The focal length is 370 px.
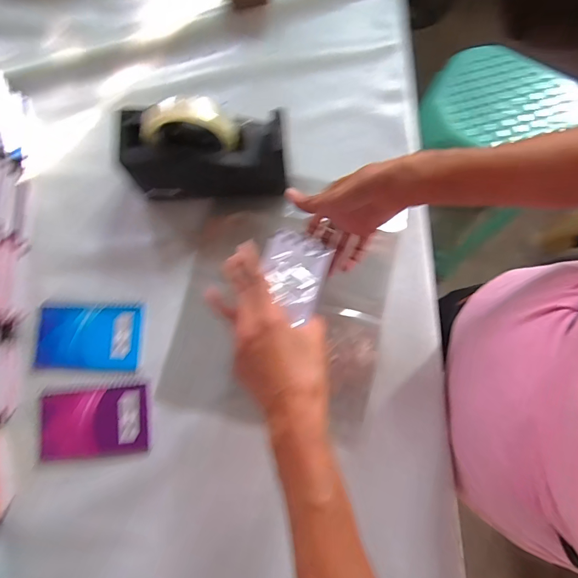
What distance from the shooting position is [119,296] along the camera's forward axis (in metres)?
0.467

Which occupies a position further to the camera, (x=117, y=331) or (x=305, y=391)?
(x=117, y=331)

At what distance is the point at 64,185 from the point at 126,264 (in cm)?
14.6

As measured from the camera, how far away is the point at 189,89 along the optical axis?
0.536 meters

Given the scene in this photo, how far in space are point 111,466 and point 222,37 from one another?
59.8 cm

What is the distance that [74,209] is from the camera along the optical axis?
49.6 cm

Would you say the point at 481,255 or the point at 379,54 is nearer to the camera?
the point at 379,54

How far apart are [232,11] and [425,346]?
542 millimetres

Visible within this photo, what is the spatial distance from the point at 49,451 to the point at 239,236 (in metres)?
0.343

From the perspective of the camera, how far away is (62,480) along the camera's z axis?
424 millimetres

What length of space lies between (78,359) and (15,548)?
0.214 metres

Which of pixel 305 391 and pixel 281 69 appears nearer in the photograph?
pixel 305 391

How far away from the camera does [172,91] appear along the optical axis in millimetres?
537

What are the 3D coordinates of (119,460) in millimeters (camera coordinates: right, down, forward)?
(-199, 202, 429)

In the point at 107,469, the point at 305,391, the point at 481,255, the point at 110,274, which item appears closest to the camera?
the point at 305,391

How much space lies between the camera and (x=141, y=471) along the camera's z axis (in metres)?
0.426

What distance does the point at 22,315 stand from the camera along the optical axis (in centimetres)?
45.9

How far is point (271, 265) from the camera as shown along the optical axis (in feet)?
1.113

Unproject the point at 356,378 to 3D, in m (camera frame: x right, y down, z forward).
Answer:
(0.084, 0.112, 0.456)

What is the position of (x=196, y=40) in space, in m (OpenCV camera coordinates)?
(-0.136, -0.366, 0.538)

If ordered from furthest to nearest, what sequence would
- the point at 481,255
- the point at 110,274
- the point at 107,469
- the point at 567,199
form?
the point at 481,255, the point at 110,274, the point at 107,469, the point at 567,199

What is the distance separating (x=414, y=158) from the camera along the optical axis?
1.127ft

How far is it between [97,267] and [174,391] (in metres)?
0.192
